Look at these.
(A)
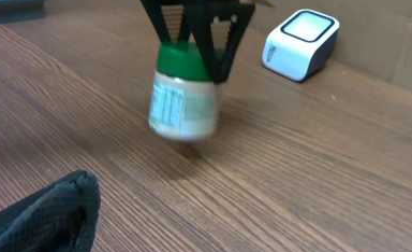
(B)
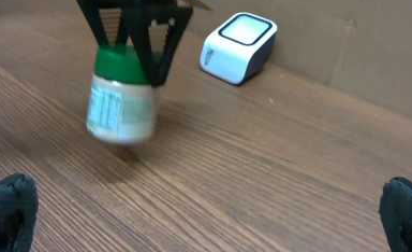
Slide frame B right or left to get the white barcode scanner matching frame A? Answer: right
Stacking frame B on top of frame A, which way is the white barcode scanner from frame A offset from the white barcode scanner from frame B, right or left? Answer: right
